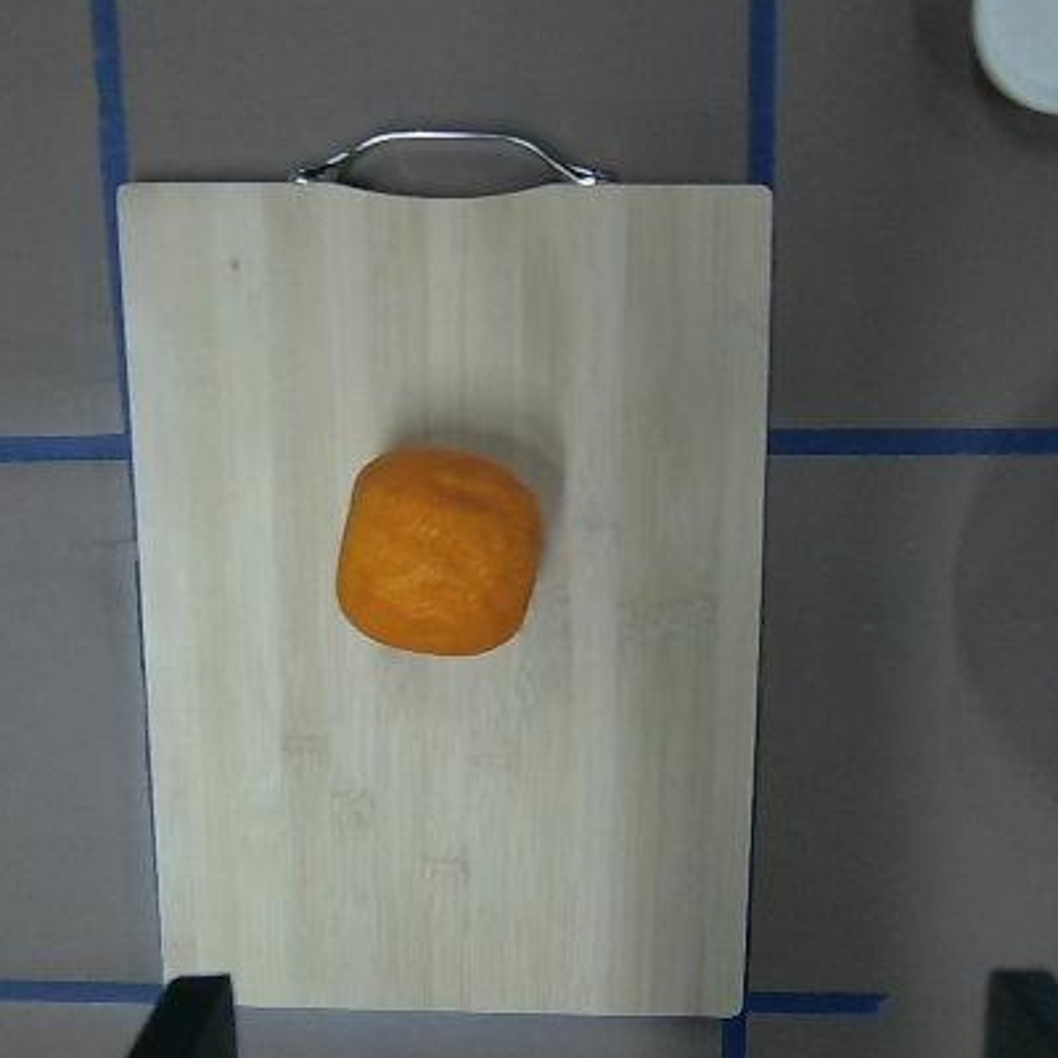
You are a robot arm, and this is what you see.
**Question:** Which of these is tinier in real life, the orange near (440, 527) or the bamboo cutting board near (506, 826)?
**Answer:** orange

**Question:** Assuming the orange near (440, 527) stays put, should the bamboo cutting board near (506, 826) be carried down or up in the picture to reach it?
**Answer:** up

